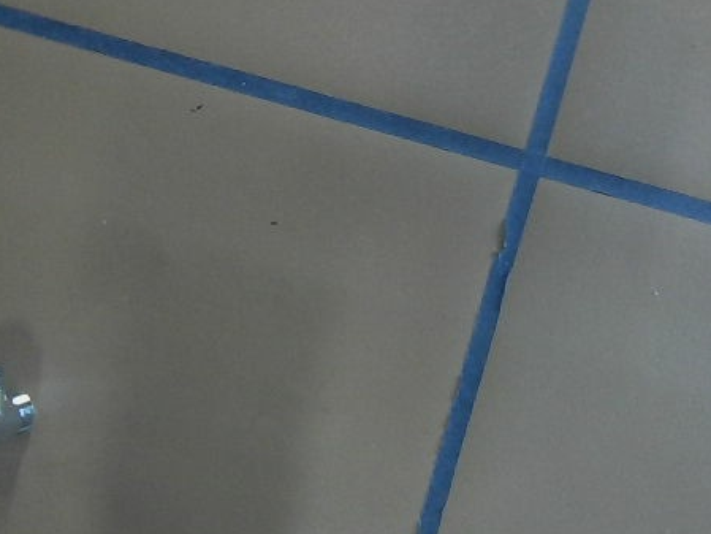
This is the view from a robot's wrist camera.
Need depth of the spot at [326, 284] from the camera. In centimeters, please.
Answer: About 35.7 cm.
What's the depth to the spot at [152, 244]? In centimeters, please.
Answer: About 36.0 cm.
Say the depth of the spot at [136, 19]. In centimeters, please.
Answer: About 36.1 cm.
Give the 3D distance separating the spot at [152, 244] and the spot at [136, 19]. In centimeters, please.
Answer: About 11.0 cm.
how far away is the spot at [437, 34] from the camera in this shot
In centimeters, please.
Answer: About 35.6 cm.
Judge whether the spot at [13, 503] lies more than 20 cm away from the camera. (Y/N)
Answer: Y.
